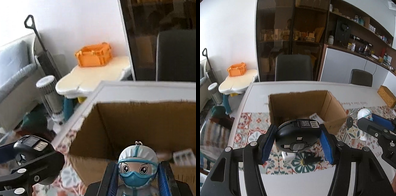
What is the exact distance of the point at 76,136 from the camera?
1.061 ft

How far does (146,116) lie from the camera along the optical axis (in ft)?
1.201

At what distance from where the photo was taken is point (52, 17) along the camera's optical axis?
187.8 cm

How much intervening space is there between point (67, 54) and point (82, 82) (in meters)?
0.724

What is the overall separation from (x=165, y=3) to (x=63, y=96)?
1.190 m

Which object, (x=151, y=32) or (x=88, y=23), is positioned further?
(x=88, y=23)

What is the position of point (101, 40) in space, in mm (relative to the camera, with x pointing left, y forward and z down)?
(-18, 1761, -559)

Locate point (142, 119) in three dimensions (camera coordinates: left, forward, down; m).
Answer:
(-0.091, 0.373, 0.044)

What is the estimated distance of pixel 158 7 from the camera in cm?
109.3

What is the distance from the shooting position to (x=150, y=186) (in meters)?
0.106

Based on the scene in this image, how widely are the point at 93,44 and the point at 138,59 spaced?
62.1cm

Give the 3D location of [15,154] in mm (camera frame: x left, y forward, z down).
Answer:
(89, 177, 54)

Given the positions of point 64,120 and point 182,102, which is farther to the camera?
point 64,120

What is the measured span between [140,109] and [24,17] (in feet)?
7.297

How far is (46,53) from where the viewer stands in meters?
1.894

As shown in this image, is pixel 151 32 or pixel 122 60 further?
pixel 122 60

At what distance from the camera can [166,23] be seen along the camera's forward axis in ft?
3.744

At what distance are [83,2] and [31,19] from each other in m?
0.543

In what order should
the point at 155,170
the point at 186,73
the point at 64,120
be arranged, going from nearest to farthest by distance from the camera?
the point at 155,170
the point at 186,73
the point at 64,120

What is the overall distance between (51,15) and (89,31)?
504mm

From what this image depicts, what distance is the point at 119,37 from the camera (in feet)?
5.457

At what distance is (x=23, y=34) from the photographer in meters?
2.204

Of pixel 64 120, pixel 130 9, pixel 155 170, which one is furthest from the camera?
pixel 64 120
